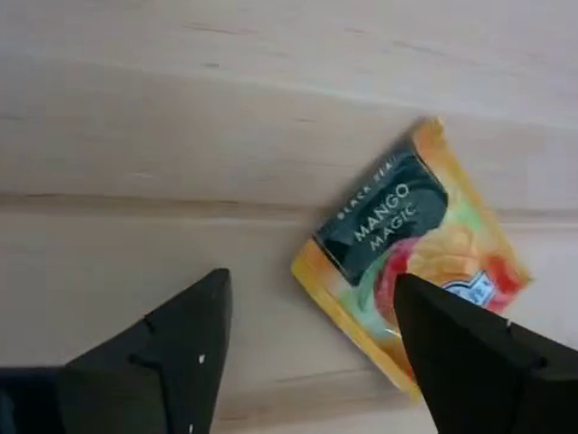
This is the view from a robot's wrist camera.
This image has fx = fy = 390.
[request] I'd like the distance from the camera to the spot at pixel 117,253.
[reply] 9.1 centimeters.
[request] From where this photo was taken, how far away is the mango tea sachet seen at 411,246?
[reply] 11.9 centimeters.
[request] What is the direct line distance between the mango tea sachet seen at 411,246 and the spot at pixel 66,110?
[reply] 9.7 centimeters.
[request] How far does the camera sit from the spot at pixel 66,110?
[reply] 8.1 centimeters.
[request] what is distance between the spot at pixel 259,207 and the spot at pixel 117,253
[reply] 3.6 centimeters.
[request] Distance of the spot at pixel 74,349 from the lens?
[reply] 9.2 centimeters.
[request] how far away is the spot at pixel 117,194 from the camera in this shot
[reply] 8.8 centimeters.
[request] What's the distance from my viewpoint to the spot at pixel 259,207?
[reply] 10.1 centimeters.
